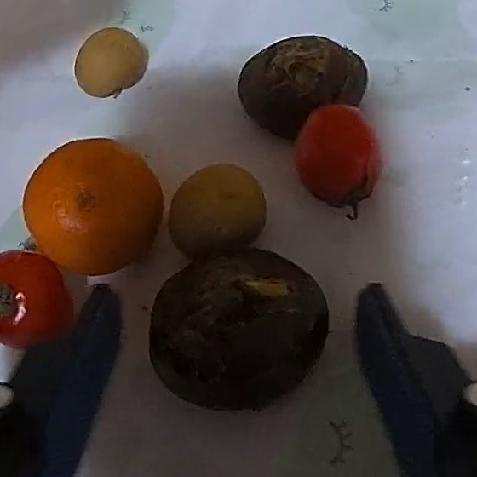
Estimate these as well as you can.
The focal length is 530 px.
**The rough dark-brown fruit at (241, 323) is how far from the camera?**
10.9 cm

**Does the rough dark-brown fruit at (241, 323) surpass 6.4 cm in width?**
Nope

